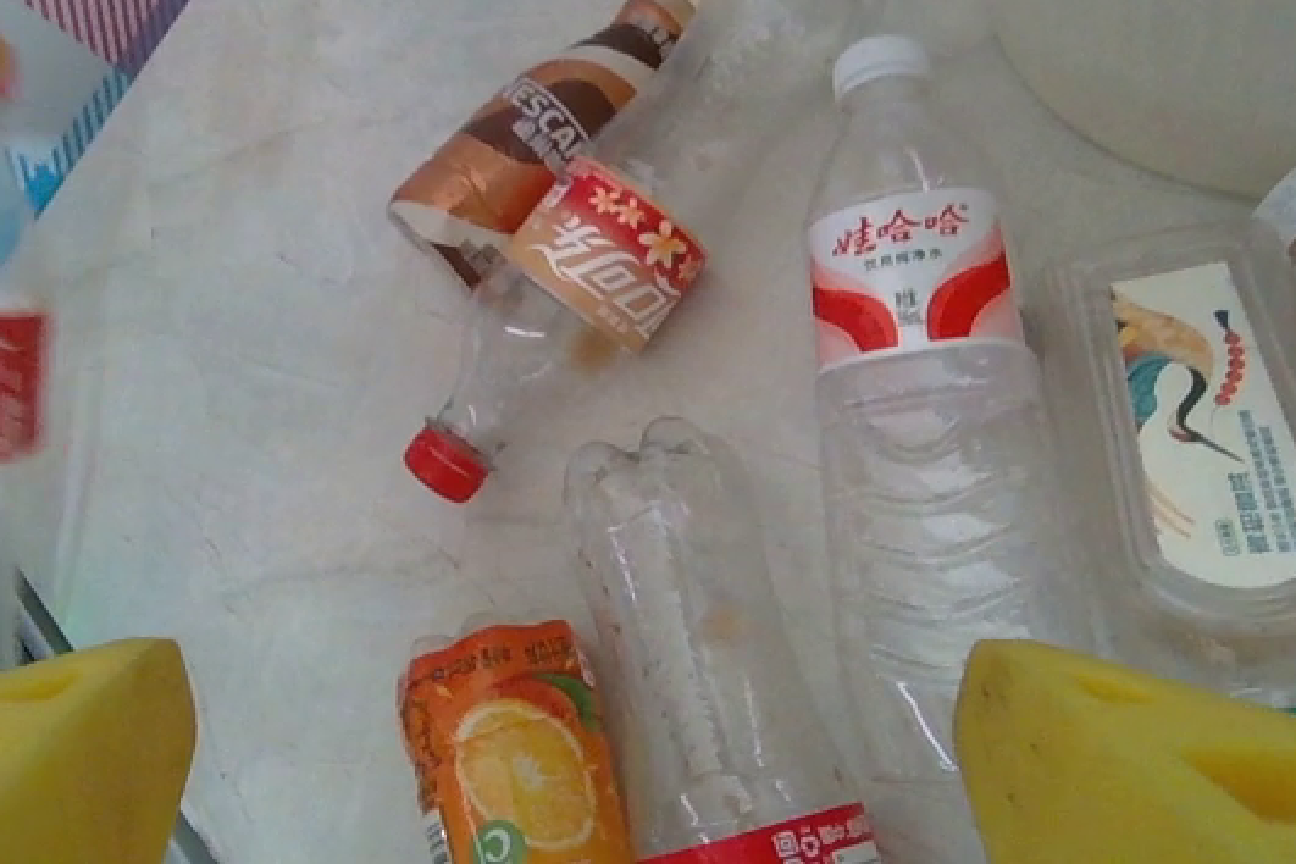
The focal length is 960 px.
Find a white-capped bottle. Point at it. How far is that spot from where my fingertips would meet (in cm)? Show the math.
Where the fingertips would meet: pixel (575, 692), depth ≈ 9.3 cm
White-capped bottle: pixel (914, 377), depth ≈ 25.5 cm
Ahead = object depth - fingertip depth = 25.5 - 9.3 = 16.2 cm
Right of the fingertips ≈ 9.3 cm
Down from the fingertips ≈ -2.3 cm
Total distance = sqrt(ahead^2 + right^2 + down^2) = sqrt(16.2^2 + 9.3^2 + (-2.3)^2) = 18.8 cm
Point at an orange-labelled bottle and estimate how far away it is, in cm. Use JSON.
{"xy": [608, 255], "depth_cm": 32.4}
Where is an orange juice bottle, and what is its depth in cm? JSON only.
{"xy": [511, 767], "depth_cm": 27.3}
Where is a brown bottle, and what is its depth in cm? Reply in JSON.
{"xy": [535, 133], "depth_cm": 36.2}
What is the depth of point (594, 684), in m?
0.303
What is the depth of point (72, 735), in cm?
7.3
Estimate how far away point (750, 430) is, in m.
0.336
